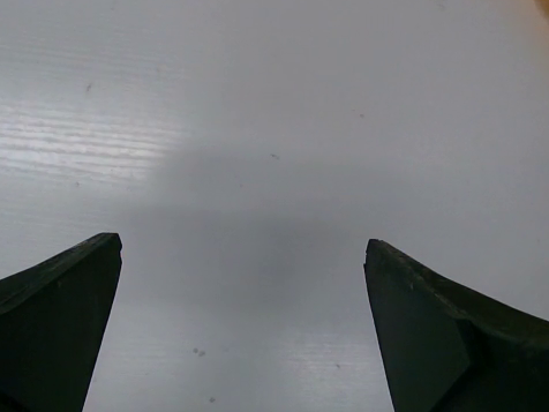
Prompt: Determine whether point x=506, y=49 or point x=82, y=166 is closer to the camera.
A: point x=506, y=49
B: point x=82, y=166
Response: B

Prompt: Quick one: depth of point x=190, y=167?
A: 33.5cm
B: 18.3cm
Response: A

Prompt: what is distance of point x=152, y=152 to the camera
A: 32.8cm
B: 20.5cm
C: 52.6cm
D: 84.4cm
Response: A

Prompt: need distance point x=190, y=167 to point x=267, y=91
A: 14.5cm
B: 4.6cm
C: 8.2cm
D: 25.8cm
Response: C

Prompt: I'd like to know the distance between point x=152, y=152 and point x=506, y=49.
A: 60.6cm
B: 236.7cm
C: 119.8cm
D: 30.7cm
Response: D

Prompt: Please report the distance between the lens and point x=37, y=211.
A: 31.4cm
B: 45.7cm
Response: A

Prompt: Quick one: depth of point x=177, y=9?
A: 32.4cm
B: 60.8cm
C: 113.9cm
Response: A

